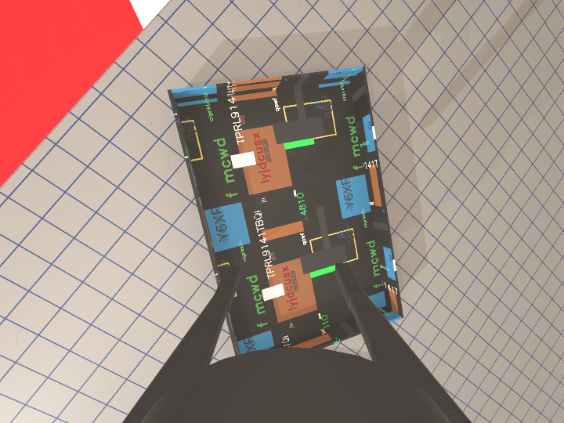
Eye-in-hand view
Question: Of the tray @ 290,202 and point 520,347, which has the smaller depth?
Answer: tray @ 290,202

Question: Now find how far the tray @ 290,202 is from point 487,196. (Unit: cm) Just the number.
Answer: 21.9

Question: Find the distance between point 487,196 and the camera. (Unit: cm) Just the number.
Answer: 26.8

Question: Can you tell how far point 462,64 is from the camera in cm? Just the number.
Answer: 24.7

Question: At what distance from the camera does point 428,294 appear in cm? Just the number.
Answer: 25.9

